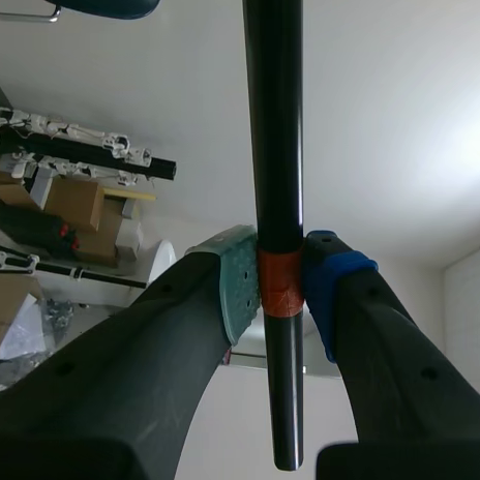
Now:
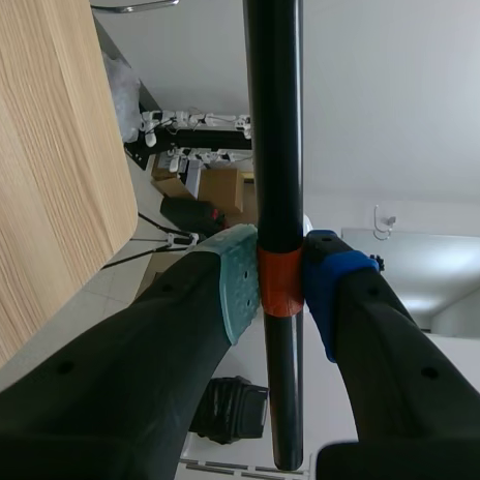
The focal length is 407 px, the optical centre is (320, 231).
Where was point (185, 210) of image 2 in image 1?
[26, 222]
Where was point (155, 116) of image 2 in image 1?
[3, 114]
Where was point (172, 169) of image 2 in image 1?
[15, 174]
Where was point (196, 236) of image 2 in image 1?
[36, 258]
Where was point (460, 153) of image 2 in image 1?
[328, 203]
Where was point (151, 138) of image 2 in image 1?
out of view
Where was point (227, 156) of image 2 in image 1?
[87, 171]
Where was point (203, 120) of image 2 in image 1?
[64, 130]
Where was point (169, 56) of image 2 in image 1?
[32, 52]
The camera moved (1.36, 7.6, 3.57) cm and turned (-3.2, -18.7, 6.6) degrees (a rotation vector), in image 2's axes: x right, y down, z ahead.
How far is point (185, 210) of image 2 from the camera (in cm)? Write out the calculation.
In image 1: (26, 222)
Lens distortion: too large to triangulate
Depth ~ 212.6 cm
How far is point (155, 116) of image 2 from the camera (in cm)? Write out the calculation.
In image 1: (3, 114)
Lens distortion: too large to triangulate
Depth ~ 171.8 cm
